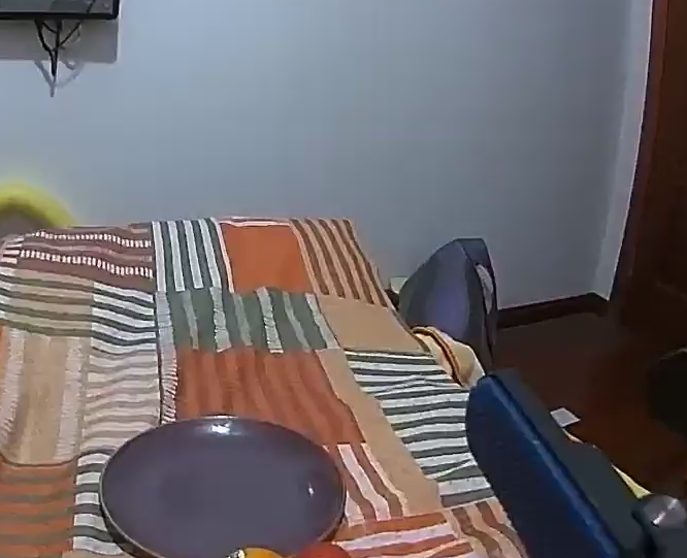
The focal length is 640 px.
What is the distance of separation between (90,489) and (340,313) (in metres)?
0.436

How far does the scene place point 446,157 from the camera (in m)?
1.886

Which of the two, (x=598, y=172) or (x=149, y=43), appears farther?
(x=598, y=172)

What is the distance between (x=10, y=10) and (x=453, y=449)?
1.214 meters

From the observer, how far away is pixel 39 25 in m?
1.235

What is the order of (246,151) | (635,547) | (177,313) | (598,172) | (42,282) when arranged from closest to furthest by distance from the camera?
(635,547)
(42,282)
(177,313)
(246,151)
(598,172)

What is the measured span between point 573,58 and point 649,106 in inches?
15.18

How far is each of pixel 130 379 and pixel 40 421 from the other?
0.359 ft

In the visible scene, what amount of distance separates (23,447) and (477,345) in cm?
140.5

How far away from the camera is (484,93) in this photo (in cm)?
187.4

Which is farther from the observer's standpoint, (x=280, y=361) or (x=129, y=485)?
(x=280, y=361)

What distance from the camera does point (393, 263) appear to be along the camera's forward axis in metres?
1.937

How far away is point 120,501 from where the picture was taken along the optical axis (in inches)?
17.57

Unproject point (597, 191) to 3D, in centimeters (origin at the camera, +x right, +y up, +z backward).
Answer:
(98.8, 30.1, -229.1)

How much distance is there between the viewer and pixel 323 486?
19.71 inches

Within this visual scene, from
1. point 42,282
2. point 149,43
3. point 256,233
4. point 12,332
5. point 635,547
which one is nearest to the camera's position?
point 635,547

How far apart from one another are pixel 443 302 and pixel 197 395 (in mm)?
1200

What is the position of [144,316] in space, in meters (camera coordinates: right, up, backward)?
(-0.230, -0.046, -0.719)

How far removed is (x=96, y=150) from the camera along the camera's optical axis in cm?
140.7

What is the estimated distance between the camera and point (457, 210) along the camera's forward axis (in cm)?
198.2

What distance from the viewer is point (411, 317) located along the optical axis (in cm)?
177.3

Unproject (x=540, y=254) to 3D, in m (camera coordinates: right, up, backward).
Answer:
(0.721, 0.073, -2.245)
